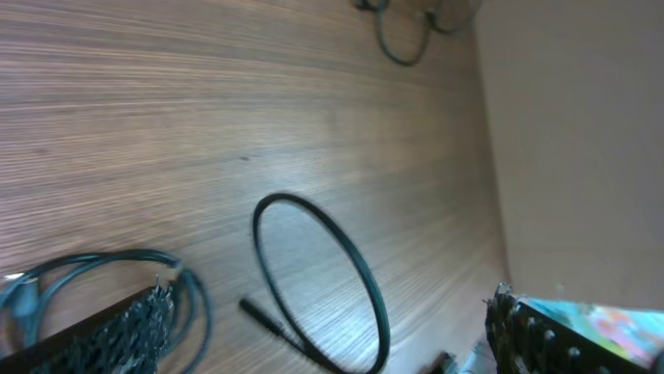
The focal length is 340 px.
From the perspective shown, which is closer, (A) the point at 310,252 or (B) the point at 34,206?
(B) the point at 34,206

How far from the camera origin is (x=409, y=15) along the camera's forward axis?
0.593 meters

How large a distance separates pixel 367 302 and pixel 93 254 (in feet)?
1.079

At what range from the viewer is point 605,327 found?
6.412ft

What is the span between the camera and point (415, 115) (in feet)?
1.907

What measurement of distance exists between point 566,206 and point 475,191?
0.220 meters

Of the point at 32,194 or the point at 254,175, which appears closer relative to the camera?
the point at 32,194

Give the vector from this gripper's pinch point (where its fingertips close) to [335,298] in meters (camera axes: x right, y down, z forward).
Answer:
(0.004, 0.103, 0.321)

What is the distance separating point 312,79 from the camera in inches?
16.28

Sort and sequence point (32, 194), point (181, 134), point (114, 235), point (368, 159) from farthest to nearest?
point (368, 159) > point (181, 134) > point (114, 235) > point (32, 194)

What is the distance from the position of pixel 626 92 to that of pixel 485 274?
460mm

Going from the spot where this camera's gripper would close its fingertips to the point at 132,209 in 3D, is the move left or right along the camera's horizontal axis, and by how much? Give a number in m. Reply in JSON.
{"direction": "left", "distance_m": 0.157}

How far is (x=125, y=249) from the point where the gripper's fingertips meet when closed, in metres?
0.228

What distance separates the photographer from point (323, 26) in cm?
43.2

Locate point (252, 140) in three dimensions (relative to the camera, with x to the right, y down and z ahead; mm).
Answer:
(-83, -49, 347)

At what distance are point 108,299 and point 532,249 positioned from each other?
2.900ft

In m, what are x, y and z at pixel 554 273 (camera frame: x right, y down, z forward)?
(0.534, 0.206, 0.803)

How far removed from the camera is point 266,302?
1.130 ft

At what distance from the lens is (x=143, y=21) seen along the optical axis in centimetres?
27.8

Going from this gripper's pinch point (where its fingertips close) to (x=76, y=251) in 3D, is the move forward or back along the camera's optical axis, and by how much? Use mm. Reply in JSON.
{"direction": "forward", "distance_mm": 140}

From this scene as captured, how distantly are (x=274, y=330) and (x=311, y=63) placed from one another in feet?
1.018

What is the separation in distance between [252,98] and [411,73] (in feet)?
1.104

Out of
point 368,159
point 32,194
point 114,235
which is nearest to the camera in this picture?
point 32,194

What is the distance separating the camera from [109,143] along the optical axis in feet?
0.837

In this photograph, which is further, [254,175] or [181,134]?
[254,175]

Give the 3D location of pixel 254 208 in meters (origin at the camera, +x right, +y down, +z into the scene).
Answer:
(-0.080, 0.021, 0.343)

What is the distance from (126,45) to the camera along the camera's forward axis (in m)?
0.267
